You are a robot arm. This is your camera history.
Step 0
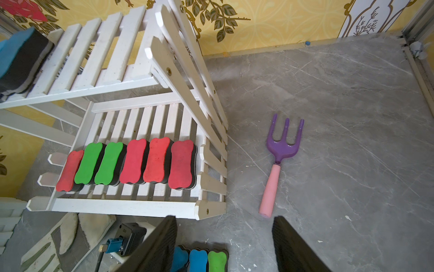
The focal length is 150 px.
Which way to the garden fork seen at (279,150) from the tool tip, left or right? Right.
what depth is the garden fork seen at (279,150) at 13.9 inches.
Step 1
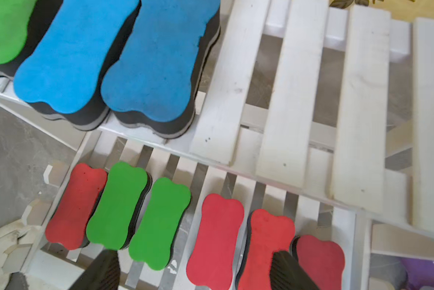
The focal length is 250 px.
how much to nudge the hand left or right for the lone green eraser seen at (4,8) 3.7 inches left.
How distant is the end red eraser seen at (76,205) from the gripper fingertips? 7.0 inches.
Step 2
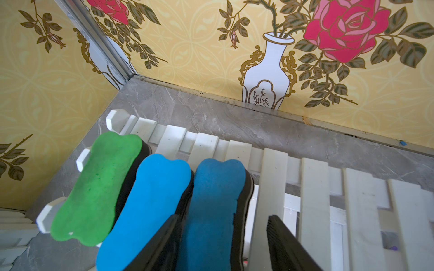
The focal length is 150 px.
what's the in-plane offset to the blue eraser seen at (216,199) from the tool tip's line 0.2 inches left / 0.5 inches up.
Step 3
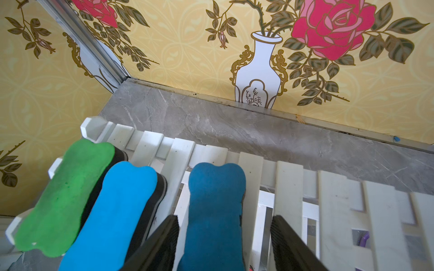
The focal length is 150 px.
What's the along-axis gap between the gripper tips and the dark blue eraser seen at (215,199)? 0.3 inches.
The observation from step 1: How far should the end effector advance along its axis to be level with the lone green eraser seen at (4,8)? 2.9 inches.
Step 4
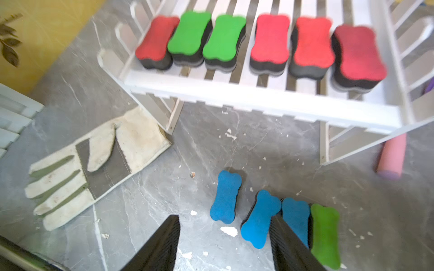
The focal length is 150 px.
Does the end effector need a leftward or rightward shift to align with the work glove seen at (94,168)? Left.
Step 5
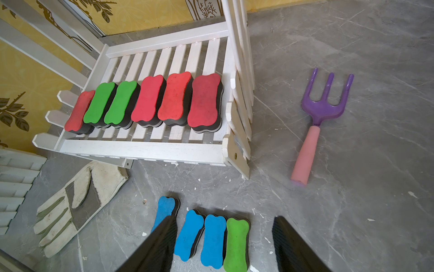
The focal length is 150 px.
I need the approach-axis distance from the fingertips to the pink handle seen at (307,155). 6.2 inches.
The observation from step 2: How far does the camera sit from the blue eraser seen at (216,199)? 3.8 inches.
